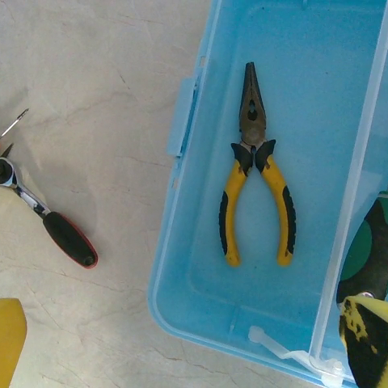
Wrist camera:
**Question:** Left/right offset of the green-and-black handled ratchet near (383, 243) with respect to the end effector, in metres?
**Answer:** right 0.098m

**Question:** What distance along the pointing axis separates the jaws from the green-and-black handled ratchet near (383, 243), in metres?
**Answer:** 0.059m

